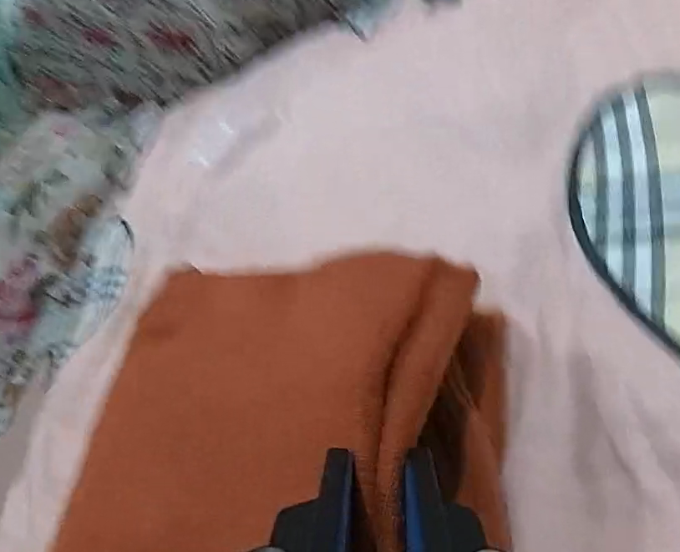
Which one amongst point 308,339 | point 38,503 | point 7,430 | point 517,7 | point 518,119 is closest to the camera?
point 308,339

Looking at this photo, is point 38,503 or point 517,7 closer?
point 517,7

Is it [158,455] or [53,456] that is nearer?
[158,455]

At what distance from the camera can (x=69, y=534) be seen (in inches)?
8.04

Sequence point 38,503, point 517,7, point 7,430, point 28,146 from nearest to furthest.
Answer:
point 517,7 → point 38,503 → point 7,430 → point 28,146

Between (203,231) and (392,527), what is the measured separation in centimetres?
31.2

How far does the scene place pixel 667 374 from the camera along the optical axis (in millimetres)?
140

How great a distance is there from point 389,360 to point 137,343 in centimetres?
17.7

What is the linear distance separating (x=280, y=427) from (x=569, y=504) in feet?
0.33

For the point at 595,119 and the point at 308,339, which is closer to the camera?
the point at 308,339

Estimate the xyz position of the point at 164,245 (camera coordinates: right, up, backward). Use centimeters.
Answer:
(-14.7, 2.8, -41.7)

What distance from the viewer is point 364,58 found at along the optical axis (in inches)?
13.58

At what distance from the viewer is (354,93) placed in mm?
335

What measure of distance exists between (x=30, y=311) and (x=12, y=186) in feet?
0.52

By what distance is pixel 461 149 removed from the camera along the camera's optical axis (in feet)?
0.83

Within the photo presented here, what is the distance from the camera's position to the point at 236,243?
0.34 m

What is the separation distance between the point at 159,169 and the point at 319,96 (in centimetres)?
20.9

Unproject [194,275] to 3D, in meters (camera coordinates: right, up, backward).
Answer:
(-0.082, 0.002, -0.283)

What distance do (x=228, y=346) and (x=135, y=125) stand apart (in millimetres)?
464

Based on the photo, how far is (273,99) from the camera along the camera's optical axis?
406 millimetres

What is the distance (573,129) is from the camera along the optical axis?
21.6 cm

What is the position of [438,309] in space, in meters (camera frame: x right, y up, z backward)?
(0.031, -0.010, -0.160)

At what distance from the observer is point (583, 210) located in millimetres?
197
